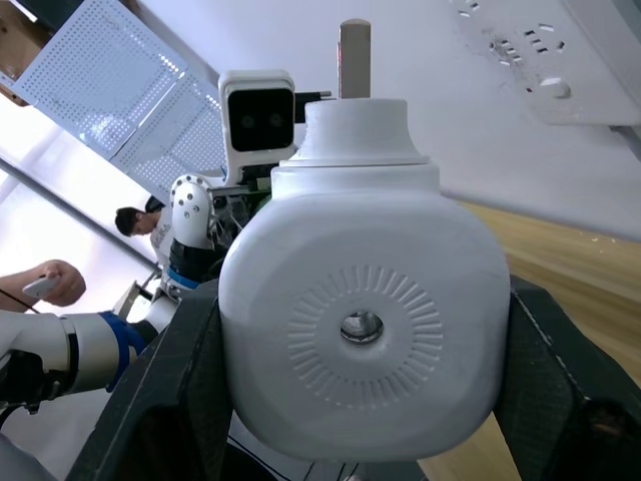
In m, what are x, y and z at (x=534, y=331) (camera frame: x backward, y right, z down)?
(-0.069, 0.038, 0.016)

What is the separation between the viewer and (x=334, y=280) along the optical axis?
0.074 m

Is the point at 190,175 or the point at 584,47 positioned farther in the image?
the point at 190,175

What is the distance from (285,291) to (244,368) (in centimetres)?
1.8

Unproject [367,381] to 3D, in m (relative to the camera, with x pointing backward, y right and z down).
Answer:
(-0.078, 0.009, 0.028)

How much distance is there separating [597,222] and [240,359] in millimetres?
416

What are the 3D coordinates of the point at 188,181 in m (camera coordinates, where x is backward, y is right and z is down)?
(-0.333, -0.112, -0.049)

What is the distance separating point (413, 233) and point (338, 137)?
24 millimetres

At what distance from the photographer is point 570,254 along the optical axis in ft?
1.271

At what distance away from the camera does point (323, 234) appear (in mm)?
72

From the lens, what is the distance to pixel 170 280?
0.361m

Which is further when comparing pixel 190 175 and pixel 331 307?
pixel 190 175

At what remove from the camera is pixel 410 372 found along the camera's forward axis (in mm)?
77

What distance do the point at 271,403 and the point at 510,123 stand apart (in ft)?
1.162

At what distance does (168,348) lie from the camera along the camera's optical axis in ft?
0.221

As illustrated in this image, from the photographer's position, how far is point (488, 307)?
0.075m

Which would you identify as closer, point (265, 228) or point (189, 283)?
point (265, 228)

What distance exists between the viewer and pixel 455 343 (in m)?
0.076

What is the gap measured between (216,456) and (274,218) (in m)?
0.045

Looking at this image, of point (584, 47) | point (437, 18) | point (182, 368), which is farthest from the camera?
point (437, 18)

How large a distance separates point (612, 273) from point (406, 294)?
1.186 feet

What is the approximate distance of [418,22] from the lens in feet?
1.084

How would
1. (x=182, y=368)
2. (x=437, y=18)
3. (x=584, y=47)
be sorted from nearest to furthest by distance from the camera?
(x=182, y=368) → (x=584, y=47) → (x=437, y=18)
